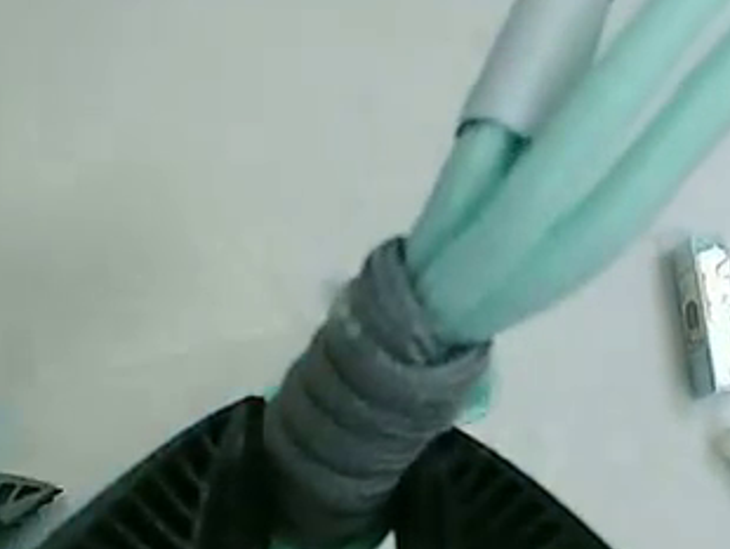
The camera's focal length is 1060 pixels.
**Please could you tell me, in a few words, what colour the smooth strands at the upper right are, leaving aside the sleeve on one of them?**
Pale mint green

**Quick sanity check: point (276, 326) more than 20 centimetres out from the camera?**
Yes.

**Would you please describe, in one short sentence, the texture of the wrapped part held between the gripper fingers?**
It has ridged bands running around it, like something wound in coils.

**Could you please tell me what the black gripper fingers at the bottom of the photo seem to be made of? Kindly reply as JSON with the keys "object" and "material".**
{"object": "gripper fingers", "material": "plastic or rubber"}

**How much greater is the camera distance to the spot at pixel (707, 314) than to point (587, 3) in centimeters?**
28.0

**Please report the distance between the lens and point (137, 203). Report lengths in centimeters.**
39.6

